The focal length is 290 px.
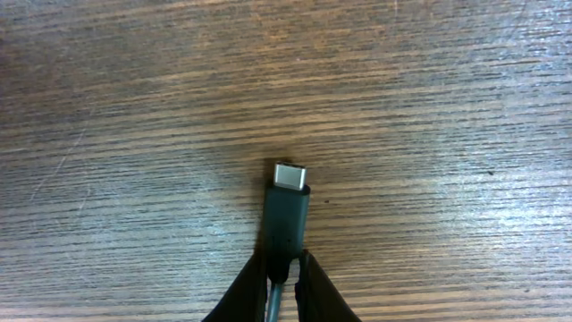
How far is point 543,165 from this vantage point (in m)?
0.077

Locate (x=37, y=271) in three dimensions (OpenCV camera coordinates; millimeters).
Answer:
(-86, 39, 101)

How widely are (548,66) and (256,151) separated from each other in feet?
0.236

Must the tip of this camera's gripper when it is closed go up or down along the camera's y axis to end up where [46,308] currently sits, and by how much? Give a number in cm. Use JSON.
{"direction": "down", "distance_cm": 2.1}

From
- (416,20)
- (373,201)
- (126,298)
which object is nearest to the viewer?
(416,20)

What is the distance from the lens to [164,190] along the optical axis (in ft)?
0.276

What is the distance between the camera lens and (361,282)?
3.86 inches

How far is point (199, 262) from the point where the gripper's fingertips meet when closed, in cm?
2.8

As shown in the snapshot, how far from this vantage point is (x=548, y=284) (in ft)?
0.316

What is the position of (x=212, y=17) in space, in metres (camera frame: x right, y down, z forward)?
(-0.016, -0.032, 0.064)

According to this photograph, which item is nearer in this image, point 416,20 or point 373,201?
point 416,20

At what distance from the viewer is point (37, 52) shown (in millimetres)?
69

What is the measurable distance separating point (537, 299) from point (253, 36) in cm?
12.6

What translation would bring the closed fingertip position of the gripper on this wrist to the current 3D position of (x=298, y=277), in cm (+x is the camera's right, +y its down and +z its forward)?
(0.5, 0.5, 0.3)

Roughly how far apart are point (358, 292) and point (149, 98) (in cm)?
9.0

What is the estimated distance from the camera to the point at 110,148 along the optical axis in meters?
0.079

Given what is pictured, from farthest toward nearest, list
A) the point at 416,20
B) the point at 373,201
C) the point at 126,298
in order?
the point at 126,298, the point at 373,201, the point at 416,20

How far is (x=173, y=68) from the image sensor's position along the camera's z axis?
0.069 m

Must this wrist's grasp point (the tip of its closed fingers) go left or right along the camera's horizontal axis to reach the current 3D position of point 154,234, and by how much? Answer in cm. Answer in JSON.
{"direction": "left", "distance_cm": 4.1}

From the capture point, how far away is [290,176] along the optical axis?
79 millimetres

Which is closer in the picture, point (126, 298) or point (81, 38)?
point (81, 38)

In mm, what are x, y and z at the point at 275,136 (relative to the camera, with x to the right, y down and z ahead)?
(-2, -6, 76)

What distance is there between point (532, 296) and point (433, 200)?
57mm

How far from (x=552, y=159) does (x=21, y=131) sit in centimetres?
14.3

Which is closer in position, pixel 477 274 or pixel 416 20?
pixel 416 20

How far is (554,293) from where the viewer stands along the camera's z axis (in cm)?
9.8
